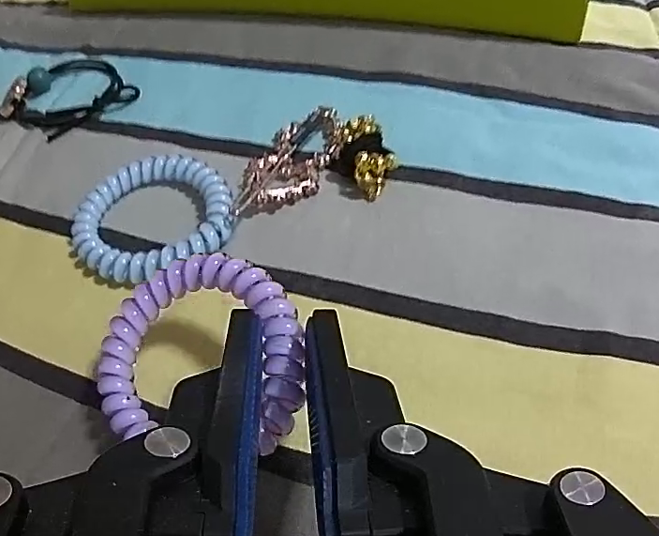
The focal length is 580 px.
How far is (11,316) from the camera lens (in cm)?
16.4

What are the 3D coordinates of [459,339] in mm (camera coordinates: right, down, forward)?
(36, 20, 155)

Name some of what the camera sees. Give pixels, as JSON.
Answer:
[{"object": "purple coil hair tie", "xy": [187, 286]}]

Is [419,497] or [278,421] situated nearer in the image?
[419,497]

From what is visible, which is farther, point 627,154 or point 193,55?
point 193,55

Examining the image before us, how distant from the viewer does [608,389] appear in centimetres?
14.2

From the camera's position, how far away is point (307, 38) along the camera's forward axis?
0.247 metres

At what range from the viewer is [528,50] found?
0.232 m

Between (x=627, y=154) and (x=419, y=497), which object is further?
(x=627, y=154)

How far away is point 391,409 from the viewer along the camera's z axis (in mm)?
88

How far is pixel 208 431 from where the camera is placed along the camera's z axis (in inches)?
3.13

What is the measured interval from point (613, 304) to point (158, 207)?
150 millimetres

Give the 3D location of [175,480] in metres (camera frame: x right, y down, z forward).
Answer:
(-0.020, 0.029, 0.072)

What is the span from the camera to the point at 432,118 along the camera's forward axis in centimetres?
20.9

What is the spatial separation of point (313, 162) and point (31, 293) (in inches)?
4.14

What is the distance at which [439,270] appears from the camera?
0.169 m

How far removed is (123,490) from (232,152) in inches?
6.12

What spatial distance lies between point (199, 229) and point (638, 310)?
0.136m
